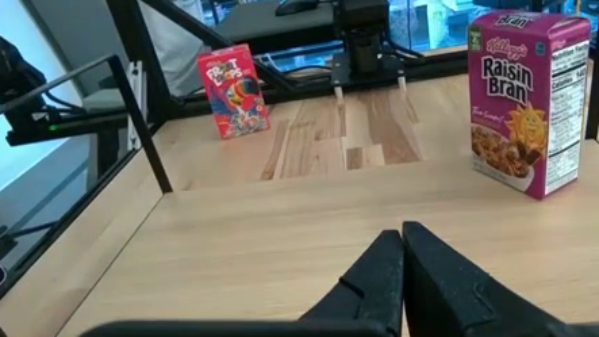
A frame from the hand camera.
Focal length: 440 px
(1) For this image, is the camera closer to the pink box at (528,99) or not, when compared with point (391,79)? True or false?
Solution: True
